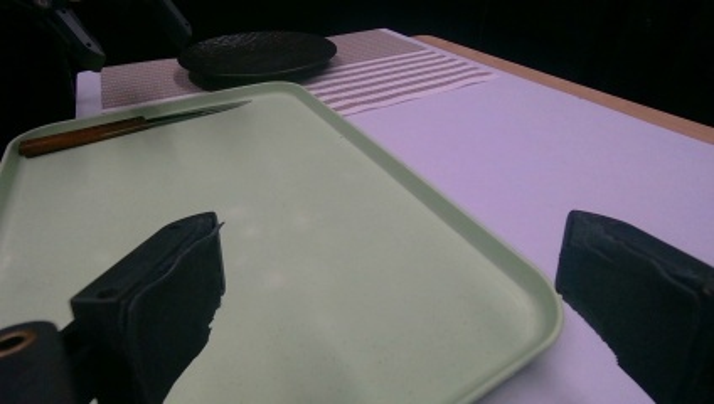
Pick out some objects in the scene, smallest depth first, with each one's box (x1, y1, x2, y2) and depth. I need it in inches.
- light green tray: [0, 82, 562, 404], 7.9 in
- striped cloth placemat: [101, 30, 495, 116], 19.6 in
- black round plate: [178, 32, 337, 79], 20.7 in

